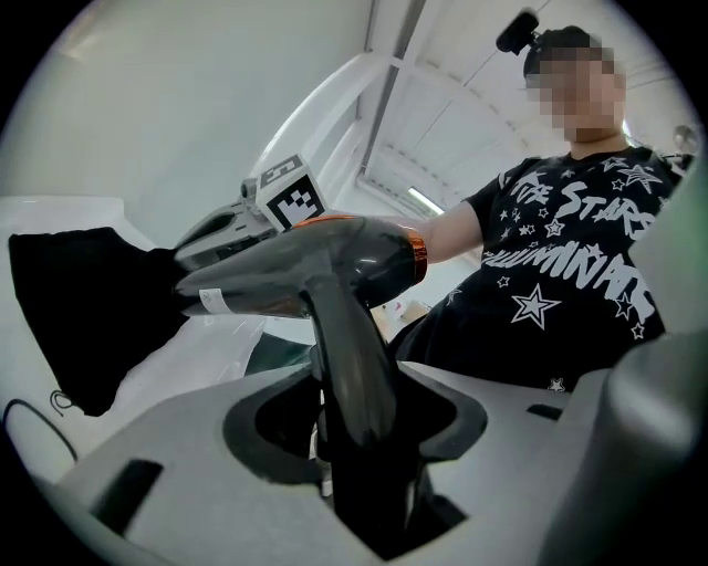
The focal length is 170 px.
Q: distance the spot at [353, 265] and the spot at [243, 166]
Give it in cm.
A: About 108.4 cm.
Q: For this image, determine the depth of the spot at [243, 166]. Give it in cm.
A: About 72.6 cm.
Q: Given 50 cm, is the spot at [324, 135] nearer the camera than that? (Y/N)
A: N.
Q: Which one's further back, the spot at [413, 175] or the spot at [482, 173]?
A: The spot at [413, 175].
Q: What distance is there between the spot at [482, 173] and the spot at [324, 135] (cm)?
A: About 232.7 cm.
